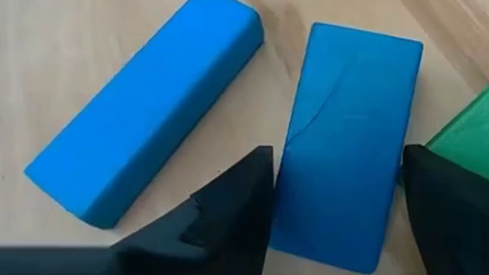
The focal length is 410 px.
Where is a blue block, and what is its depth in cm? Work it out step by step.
Pixel: (94, 167)
Opposite edges: (63, 205), (234, 0)
Size in the image = sqrt((234 - 63)^2 + (205 - 0)^2) = 267 px
Physical size: about 6.8 cm
Distance from the camera = focal length * physical size / size in the image = 410 * 6.8 / 267 = 10.4 cm
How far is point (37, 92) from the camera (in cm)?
12.4
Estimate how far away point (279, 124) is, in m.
0.115
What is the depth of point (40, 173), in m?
0.097
